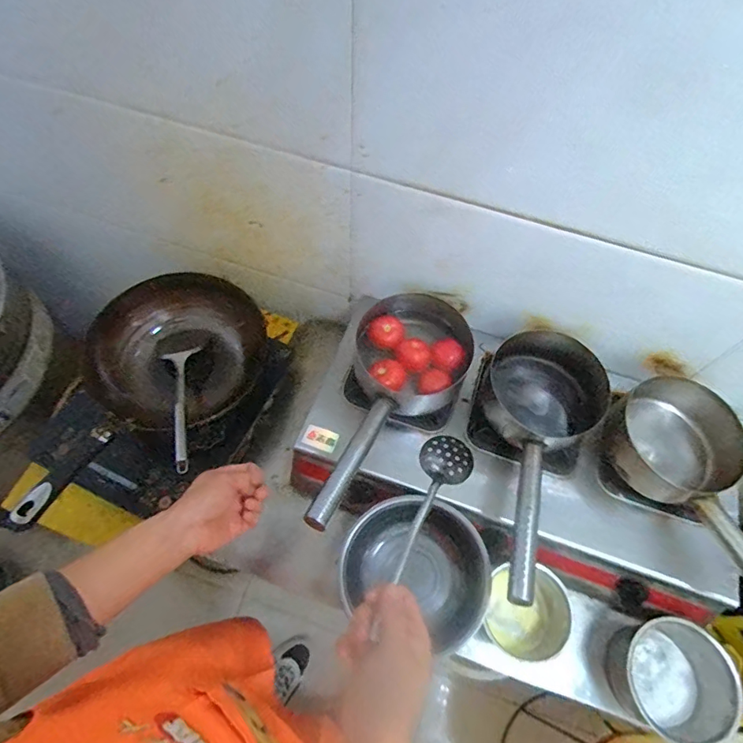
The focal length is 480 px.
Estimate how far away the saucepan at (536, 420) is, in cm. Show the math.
Endpoints: (600, 361), (508, 599)
Real span ≈ 38.3 cm
Span in pixels = √((600 - 508)² + (599 - 361)²) = 255 px
Depth = focal length · real span / span in pixels = 480 · 38.3 / 255 = 72.1 cm
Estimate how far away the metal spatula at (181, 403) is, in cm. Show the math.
Endpoints: (190, 349), (178, 474)
Real span ≈ 19.6 cm
Span in pixels = √((190 - 178)² + (474 - 349)²) = 126 px
Depth = focal length · real span / span in pixels = 480 · 19.6 / 126 = 74.7 cm
